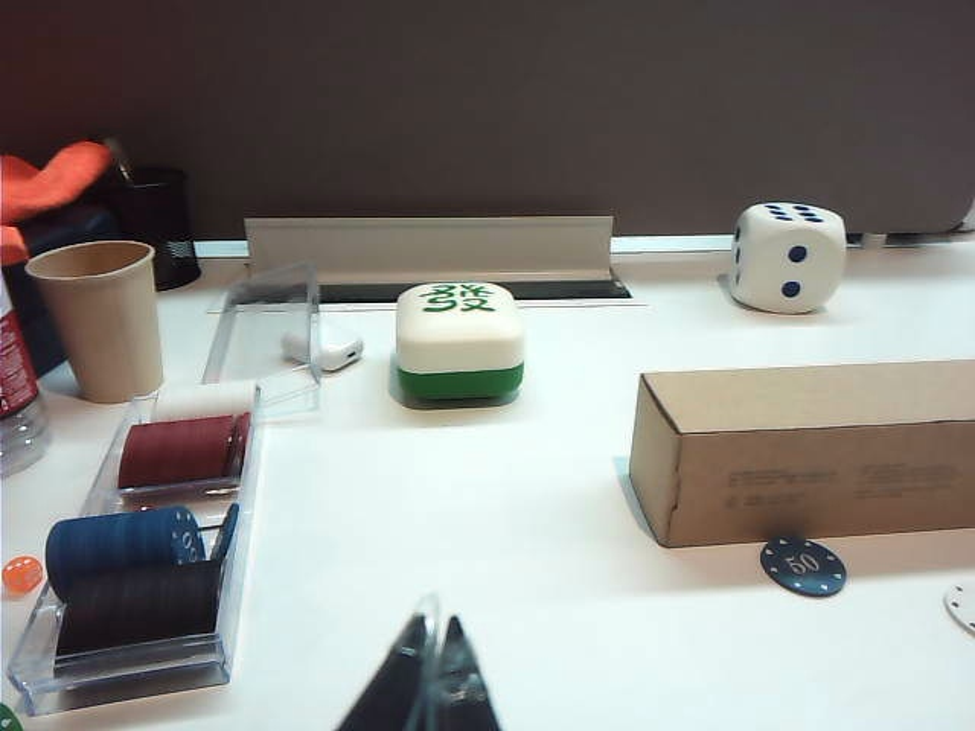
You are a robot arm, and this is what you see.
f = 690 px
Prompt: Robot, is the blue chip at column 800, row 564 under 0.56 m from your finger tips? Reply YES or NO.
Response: YES

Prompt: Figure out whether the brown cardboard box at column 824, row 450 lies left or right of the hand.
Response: The answer is right.

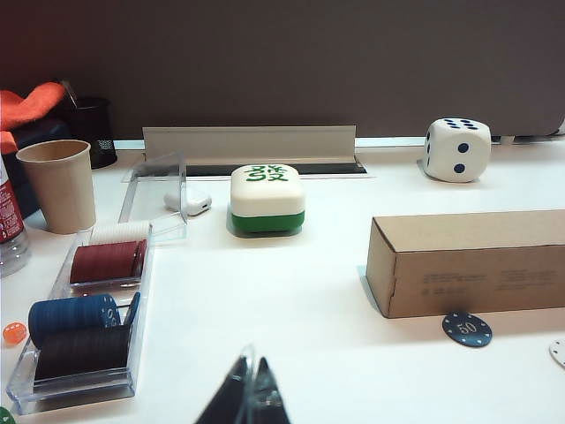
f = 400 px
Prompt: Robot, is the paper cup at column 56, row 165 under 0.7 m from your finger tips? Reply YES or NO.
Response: YES

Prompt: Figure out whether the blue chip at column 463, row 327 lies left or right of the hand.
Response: The answer is right.

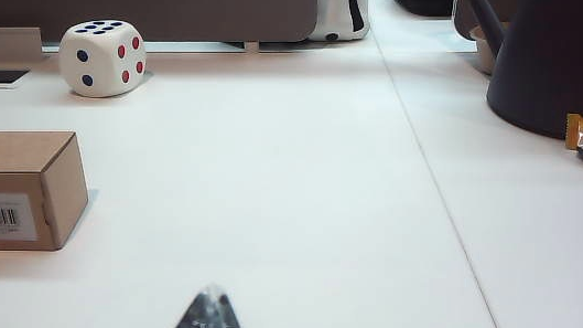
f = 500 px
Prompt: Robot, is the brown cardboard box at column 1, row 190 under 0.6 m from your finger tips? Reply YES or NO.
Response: YES

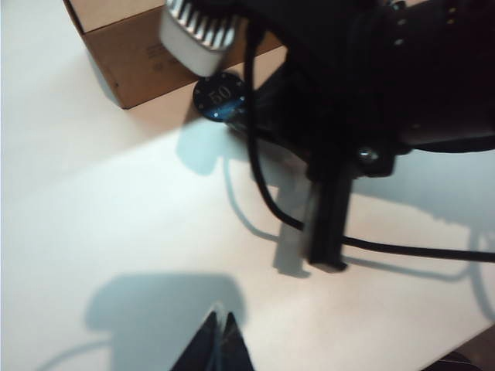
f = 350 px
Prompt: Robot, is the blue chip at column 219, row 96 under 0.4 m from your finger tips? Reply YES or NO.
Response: YES

